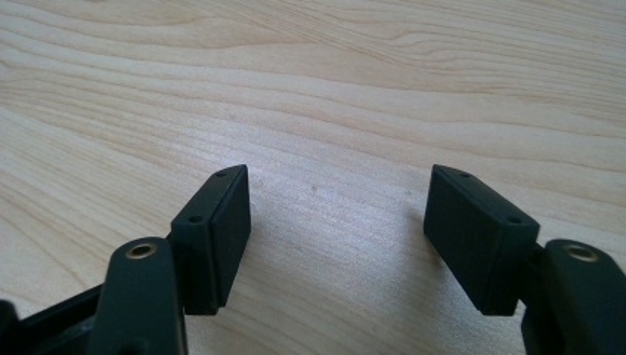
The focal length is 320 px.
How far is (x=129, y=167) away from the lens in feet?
0.39

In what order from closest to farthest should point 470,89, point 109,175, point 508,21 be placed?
point 109,175 → point 470,89 → point 508,21

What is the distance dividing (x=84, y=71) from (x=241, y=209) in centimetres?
11.5

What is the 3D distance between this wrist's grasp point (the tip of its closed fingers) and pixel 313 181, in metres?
0.01

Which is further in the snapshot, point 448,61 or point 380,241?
point 448,61

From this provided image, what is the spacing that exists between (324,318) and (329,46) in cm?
11.7

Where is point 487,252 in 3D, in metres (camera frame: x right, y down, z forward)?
(0.037, 0.016, 0.067)

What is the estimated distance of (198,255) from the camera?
65mm

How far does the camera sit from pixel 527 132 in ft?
0.41

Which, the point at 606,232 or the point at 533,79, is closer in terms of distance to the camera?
the point at 606,232

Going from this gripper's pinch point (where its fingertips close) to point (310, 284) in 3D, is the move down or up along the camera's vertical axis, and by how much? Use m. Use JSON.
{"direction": "down", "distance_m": 0.026}

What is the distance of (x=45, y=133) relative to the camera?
126 millimetres

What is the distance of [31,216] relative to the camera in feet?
0.36

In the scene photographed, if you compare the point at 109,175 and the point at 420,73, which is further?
the point at 420,73

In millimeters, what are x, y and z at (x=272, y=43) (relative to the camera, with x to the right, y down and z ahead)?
(-19, -63, 151)

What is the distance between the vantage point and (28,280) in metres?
0.10

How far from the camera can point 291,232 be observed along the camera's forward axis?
0.10 meters

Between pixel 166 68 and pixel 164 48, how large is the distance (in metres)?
0.01

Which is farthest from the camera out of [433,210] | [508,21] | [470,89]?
[508,21]

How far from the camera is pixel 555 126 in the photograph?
127 mm

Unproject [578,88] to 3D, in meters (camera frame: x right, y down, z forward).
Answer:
(0.114, -0.038, 0.137)

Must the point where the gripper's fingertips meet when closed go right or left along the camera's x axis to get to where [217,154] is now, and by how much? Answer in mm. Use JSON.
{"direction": "left", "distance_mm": 44}

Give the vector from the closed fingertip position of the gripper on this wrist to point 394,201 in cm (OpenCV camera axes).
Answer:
(2.0, 0.2, -0.2)

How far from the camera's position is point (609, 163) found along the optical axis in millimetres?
118

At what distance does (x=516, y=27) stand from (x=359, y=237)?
0.14 m

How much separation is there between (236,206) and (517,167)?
4.01 inches

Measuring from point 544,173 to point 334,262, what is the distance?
84 millimetres
